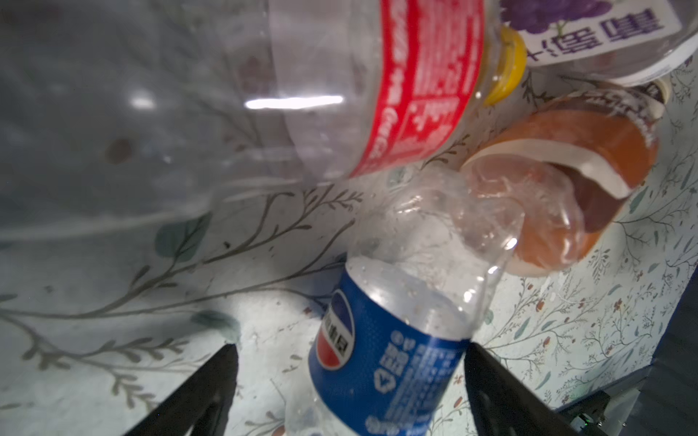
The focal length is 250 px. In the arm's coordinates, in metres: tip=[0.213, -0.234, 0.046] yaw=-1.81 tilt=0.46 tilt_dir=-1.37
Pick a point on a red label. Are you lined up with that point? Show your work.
Red label: at (432, 31)
Where the gripper would land: (347, 360)
Gap right in the picture ≈ 0.008 m
Gap up in the picture ≈ 0.095 m
Picture right, in the arm's axes = (cos(yaw), sin(yaw)) = (cos(-1.81), sin(-1.81)) = (-0.237, -0.972)
Picture up, in the arm's axes = (-sin(yaw), cos(yaw)) = (0.972, -0.237)
Move = gap right * picture right + gap up * picture up = 0.008 * (-0.237, -0.972) + 0.095 * (0.972, -0.237) = (0.090, -0.030) m
Target = tip + move = (0.213, -0.234) + (0.090, -0.030) = (0.303, -0.264) m
Length of the move = sqrt(0.090^2 + (-0.030)^2) = 0.095 m
Lined up (within 0.02 m)? 0.095 >= 0.02, so no
